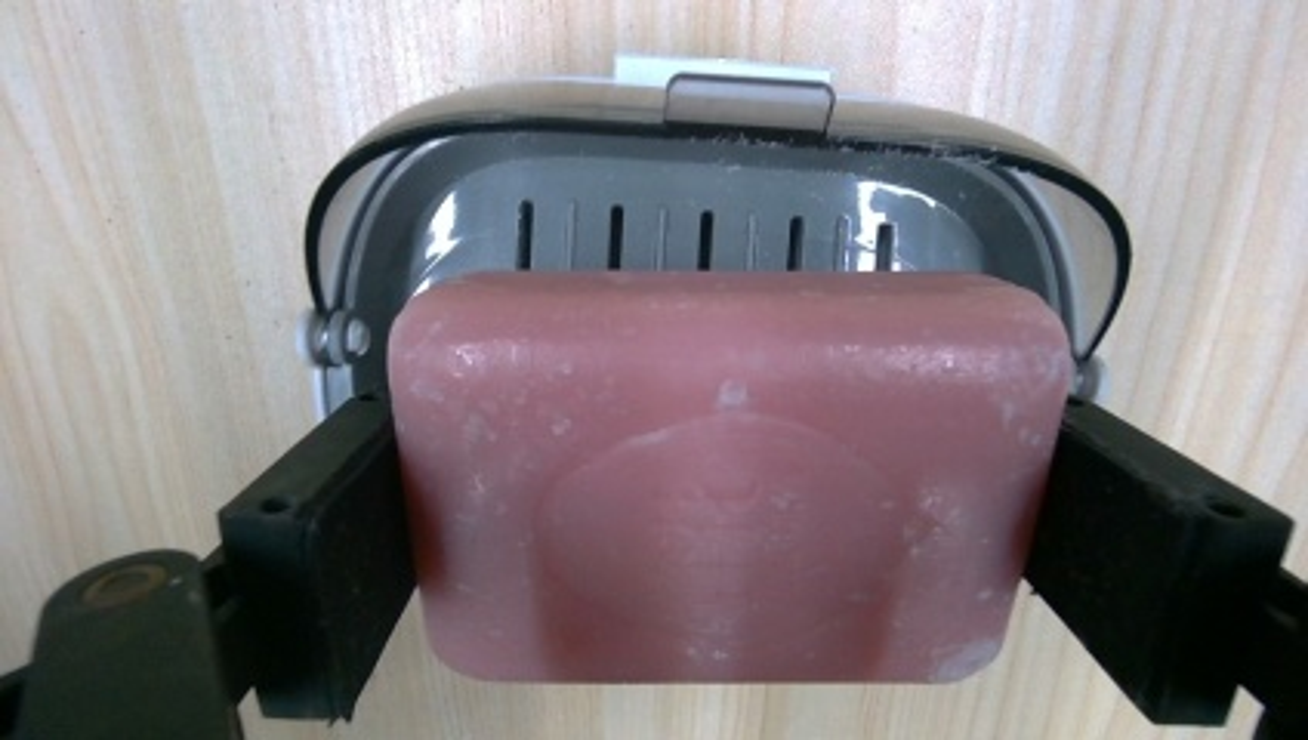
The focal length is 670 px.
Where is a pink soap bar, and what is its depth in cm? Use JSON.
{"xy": [723, 457], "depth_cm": 7.0}
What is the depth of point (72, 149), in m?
0.143
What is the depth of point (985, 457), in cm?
7.1
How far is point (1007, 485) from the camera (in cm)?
7.3
